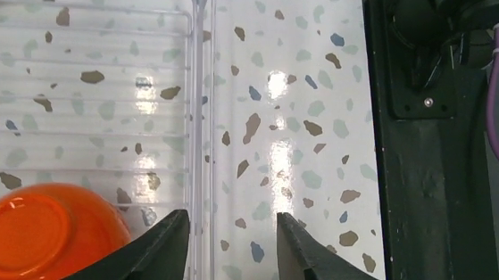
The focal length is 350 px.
Checking alignment with the orange bowl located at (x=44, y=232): does the arm go left or right? -> Left.
How far away does the orange bowl sit from the point where this was shot? -> 20.7 cm.
